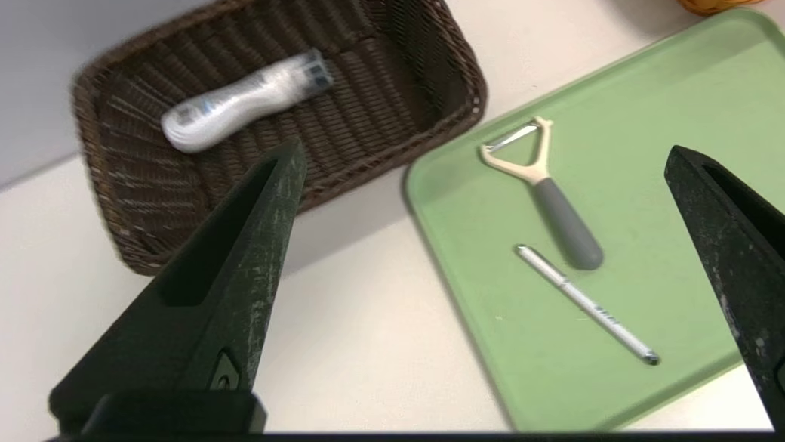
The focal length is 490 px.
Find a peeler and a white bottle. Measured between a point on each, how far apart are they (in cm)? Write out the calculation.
Peeler: pixel (586, 255), depth ≈ 39.6 cm
White bottle: pixel (213, 114), depth ≈ 42.9 cm
Gap across the image ≈ 34.1 cm
Depth gap = 42.9 - 39.6 = 3.3 cm
Distance = sqrt(gap across the image^2 + depth gap^2) = sqrt(34.1^2 + 3.3^2) = 34.3 cm
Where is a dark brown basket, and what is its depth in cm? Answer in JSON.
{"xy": [354, 4], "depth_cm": 45.5}
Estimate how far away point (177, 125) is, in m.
0.425
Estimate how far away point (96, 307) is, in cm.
43.9
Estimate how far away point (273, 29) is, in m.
0.436
